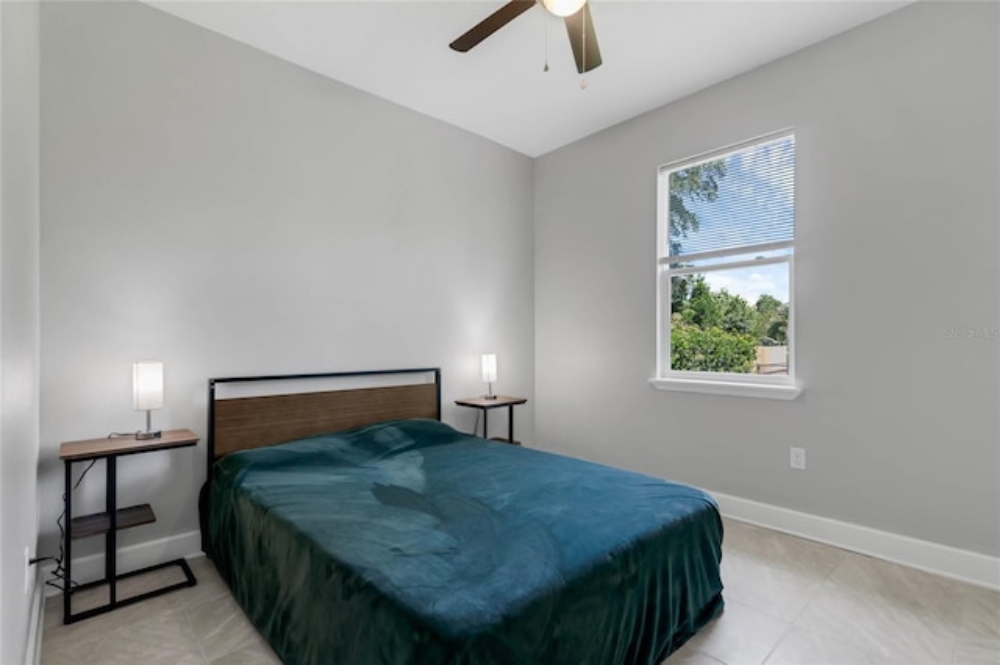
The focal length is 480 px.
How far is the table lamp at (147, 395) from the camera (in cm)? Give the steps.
Opposite edges: (147, 361), (147, 438)
Physical size ≈ 34.6 cm
Size in the image = 438 − 361 = 77 px
Depth = focal length × physical size ÷ size in the image = 480 × 34.6 ÷ 77 = 215.7 cm
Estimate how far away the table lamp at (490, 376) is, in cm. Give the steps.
Opposite edges: (489, 353), (489, 399)
Physical size ≈ 35.1 cm
Size in the image = 399 − 353 = 46 px
Depth = focal length × physical size ÷ size in the image = 480 × 35.1 ÷ 46 = 366.3 cm
